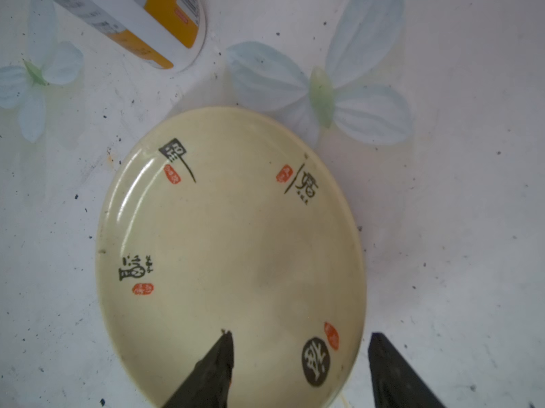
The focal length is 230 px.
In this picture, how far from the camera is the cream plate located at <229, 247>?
around 129 mm
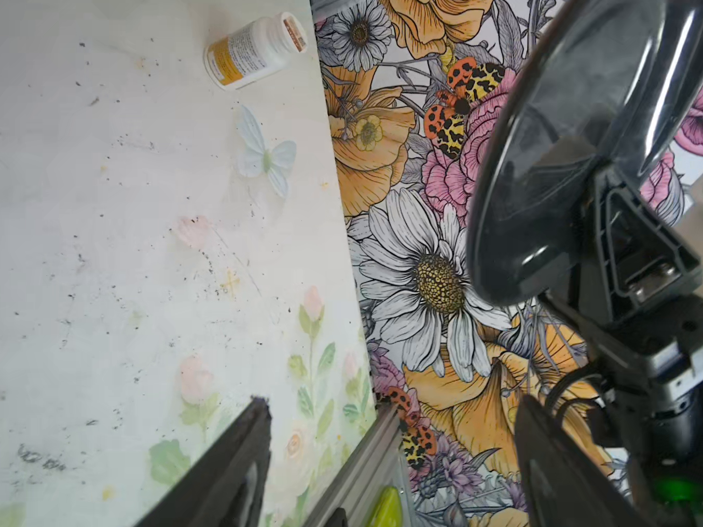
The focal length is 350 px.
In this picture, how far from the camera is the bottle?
around 355 mm
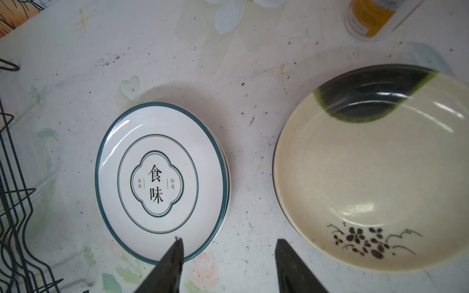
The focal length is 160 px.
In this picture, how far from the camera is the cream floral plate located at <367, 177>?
around 143 mm
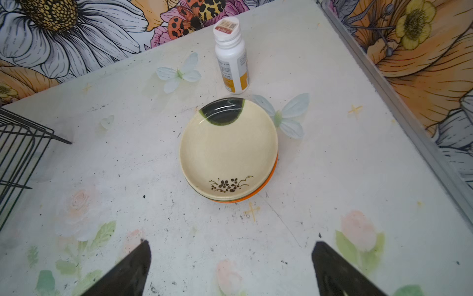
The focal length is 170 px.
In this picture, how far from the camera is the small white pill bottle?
around 255 mm
